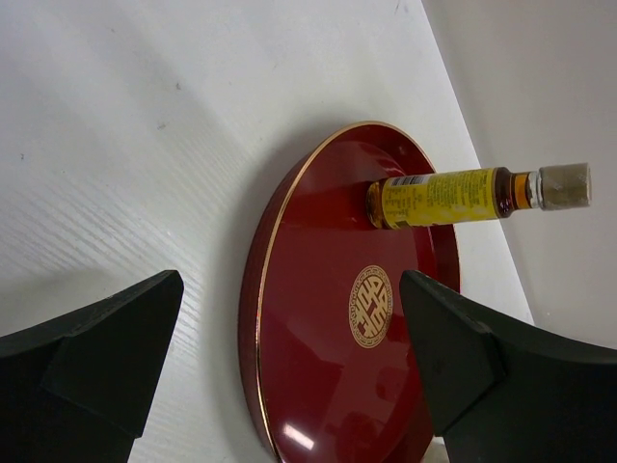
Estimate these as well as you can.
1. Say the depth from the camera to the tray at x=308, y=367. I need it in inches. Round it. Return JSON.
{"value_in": 10}
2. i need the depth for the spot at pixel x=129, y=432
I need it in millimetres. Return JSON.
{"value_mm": 109}
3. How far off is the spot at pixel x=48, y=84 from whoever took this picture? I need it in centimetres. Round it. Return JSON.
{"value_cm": 15}
